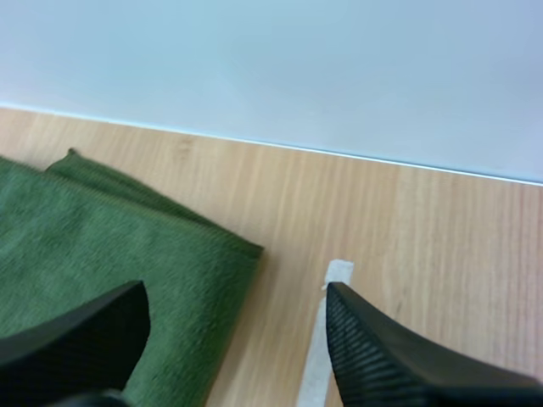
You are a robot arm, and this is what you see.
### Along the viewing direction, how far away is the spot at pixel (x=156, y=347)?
Roughly 0.154 m

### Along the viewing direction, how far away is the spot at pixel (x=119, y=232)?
Roughly 0.183 m

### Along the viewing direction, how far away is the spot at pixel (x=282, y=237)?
Roughly 0.173 m

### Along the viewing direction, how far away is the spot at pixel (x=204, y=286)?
Roughly 0.159 m

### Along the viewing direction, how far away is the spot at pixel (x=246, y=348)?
Roughly 0.159 m

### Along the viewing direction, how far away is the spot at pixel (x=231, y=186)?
Roughly 0.189 m

